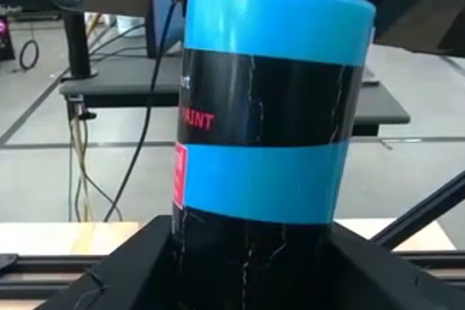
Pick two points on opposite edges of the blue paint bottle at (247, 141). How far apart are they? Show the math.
Real size: about 3.1 cm
Edges: (178, 137), (346, 149)
Size in pixels = sqrt((346 - 178)^2 + (149 - 137)^2) = 168 px
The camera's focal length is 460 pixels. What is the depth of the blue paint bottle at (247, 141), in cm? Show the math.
Distance from the camera = focal length * real size / size in pixels = 460 * 3.1 / 168 = 8.5 cm
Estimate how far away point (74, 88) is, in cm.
105.9
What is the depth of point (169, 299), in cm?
9.1
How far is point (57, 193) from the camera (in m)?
2.543
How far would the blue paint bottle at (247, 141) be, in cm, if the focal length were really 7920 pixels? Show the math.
Distance from the camera = focal length * real size / size in pixels = 7920 * 3.1 / 168 = 146.1 cm
